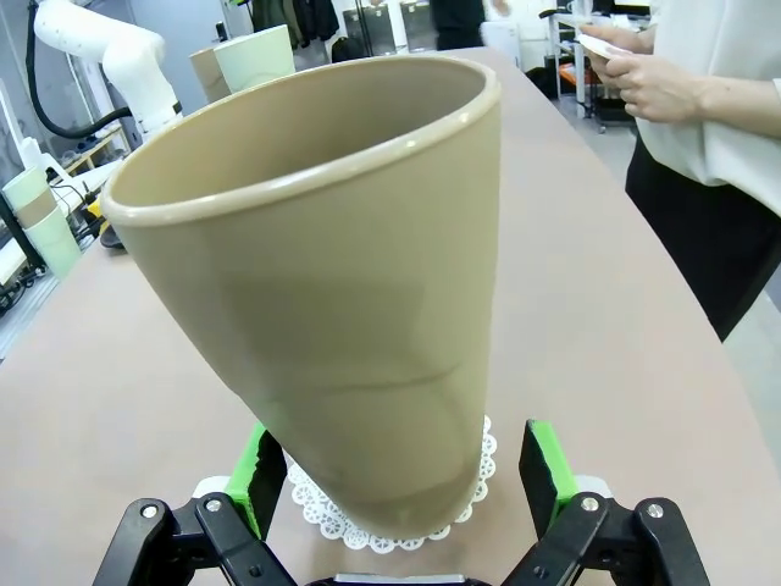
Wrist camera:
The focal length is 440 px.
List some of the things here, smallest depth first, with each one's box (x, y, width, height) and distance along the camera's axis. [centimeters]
1. beige cup: [103, 56, 397, 482]; 6.2 cm
2. white lace doily: [288, 416, 209, 138]; 18.0 cm
3. beige cup: [190, 46, 41, 58]; 49.3 cm

